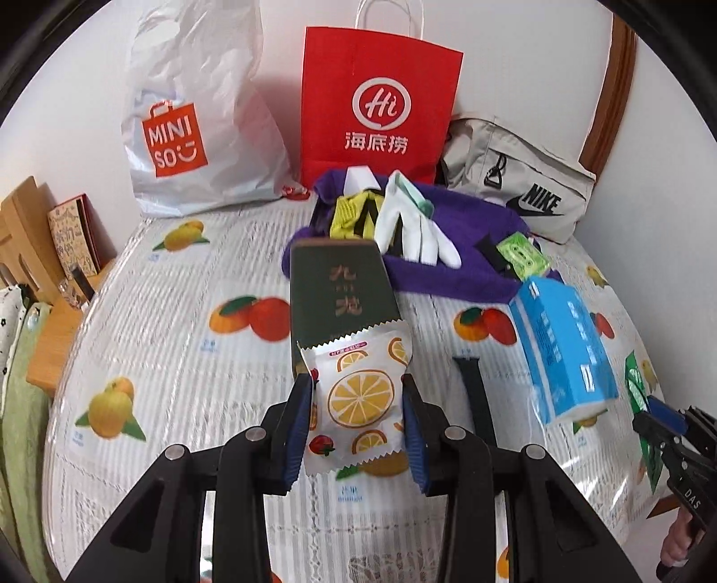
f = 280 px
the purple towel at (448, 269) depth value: 27.4 cm
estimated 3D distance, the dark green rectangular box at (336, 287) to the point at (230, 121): 24.0 cm
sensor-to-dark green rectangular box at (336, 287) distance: 20.2 cm
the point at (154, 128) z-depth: 21.2 cm
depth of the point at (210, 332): 23.5 cm
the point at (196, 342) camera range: 22.6 cm
